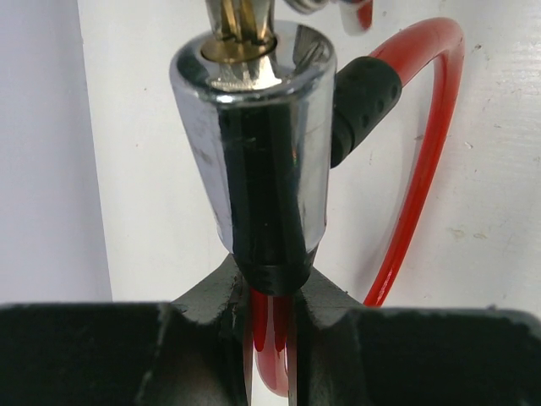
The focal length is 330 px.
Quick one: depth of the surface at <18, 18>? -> 0.419m
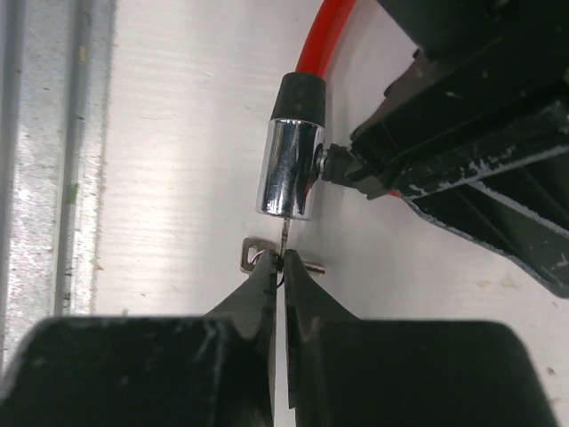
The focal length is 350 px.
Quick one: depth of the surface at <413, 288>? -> 0.171m
